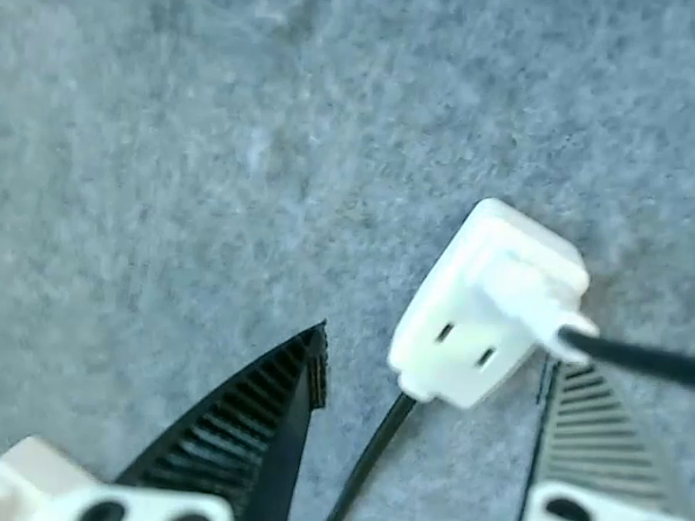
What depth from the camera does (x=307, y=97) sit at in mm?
164

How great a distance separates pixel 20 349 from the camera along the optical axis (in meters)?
0.241

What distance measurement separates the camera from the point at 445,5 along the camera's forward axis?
0.143 m

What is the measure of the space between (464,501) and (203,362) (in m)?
0.110

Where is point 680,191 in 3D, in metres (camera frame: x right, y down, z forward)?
(0.086, -0.018, 0.138)

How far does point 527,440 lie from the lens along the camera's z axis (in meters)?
0.170

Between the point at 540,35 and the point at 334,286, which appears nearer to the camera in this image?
the point at 540,35

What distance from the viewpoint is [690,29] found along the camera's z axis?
0.418 feet

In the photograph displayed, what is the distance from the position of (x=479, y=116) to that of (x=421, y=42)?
0.026 meters

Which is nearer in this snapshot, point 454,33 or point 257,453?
point 257,453

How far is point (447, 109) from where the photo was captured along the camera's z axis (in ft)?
0.496

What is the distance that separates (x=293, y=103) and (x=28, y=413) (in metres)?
0.201

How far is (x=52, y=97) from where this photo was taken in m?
0.197

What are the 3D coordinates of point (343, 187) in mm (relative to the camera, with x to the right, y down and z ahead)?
(-1, -23, 168)

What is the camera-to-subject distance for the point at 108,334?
0.220 m

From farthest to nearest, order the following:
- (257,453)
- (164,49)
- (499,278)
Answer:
(164,49) → (499,278) → (257,453)

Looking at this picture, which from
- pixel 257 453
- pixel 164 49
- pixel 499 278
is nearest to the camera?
pixel 257 453

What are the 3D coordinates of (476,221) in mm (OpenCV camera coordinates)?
(34, -10, 140)

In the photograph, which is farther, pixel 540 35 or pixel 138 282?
pixel 138 282

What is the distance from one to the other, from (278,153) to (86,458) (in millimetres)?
178

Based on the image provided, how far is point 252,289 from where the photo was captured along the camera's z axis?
0.190 m

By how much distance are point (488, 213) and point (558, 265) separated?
2.2 cm

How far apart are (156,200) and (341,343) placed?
0.085 meters
